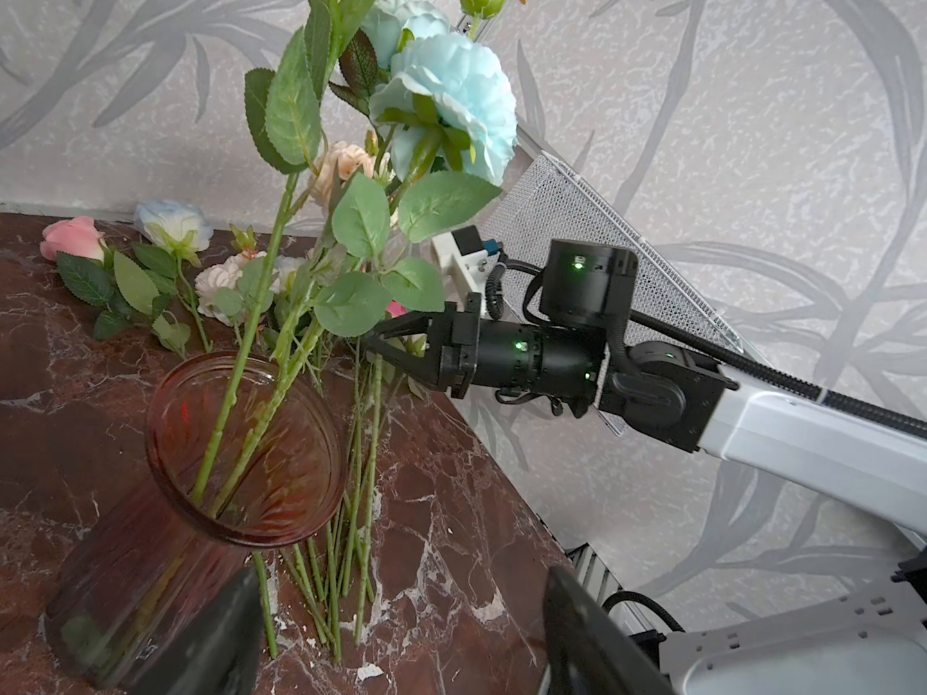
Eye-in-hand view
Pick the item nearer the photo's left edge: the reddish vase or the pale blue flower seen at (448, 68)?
The reddish vase
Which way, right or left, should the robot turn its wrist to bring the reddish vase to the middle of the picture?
Left
